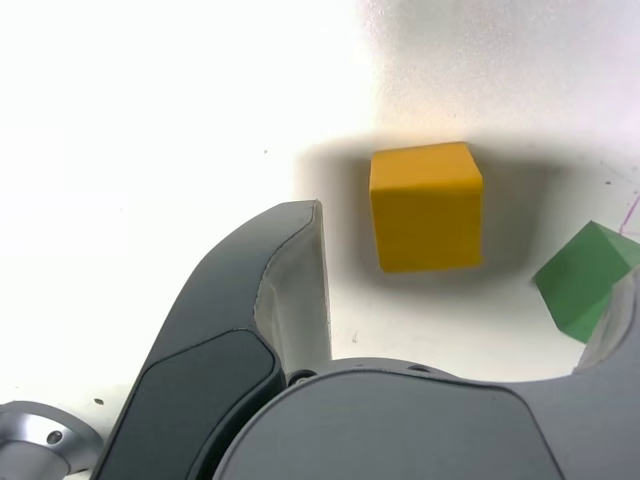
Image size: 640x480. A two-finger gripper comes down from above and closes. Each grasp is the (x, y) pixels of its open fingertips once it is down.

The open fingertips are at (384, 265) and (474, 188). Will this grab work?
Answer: No

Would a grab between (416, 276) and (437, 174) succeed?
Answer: No

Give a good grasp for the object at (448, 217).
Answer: [[351, 201], [495, 186]]

